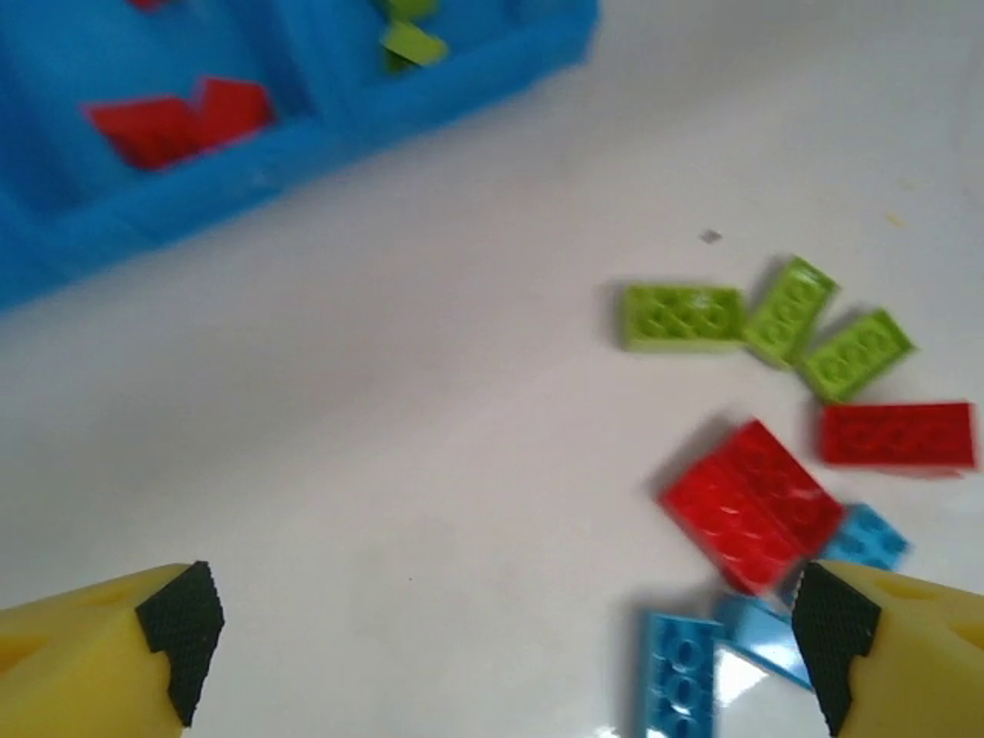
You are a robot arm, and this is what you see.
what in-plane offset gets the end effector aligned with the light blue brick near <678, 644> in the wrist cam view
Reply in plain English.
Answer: Go 8.3 cm right and 16.1 cm down.
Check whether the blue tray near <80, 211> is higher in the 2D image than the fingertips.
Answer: Yes.
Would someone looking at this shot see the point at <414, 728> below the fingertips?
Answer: Yes.
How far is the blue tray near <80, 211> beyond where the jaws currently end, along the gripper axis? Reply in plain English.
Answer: Approx. 19.9 cm.
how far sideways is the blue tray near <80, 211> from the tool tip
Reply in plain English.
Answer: 18.6 cm left to line up with the blue tray near <80, 211>.
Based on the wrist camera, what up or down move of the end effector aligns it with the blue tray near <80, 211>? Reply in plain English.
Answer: Estimate: 2.0 cm up.
